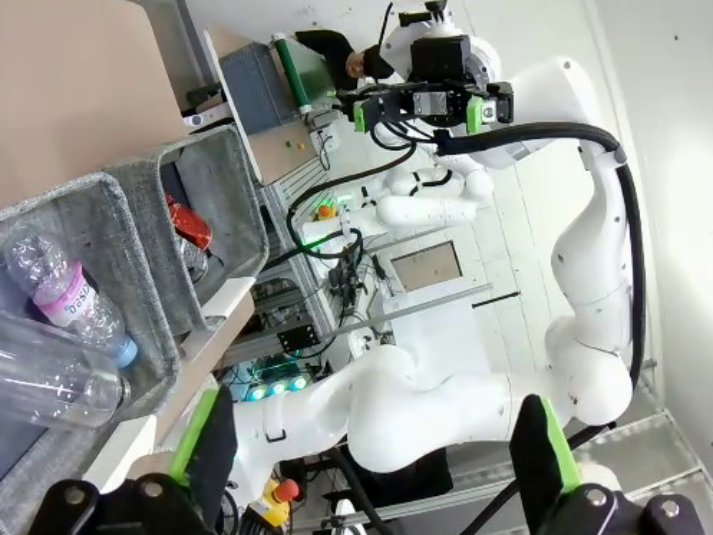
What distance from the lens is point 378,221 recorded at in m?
2.140

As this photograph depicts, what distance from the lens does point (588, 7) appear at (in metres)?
2.926

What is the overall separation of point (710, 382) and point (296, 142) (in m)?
3.004

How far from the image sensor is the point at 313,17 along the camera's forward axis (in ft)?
10.624

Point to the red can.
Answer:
(185, 218)

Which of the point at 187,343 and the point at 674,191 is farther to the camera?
the point at 674,191

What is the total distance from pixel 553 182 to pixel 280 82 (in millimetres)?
2315

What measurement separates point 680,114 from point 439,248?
68.10 inches

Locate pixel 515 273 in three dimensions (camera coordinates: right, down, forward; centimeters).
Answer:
(116.6, 3.9, 369.1)

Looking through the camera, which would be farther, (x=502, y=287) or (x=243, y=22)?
(x=502, y=287)

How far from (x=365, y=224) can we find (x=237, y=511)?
1522 mm

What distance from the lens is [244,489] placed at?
2.710ft

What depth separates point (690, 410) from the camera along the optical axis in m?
3.201

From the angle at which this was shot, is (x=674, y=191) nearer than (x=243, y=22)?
Yes

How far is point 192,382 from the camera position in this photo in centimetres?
66.2

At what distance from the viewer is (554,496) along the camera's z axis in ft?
0.330

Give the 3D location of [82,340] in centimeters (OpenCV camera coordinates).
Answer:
(-25.7, 6.8, 43.9)

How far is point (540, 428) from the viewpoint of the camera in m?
0.122
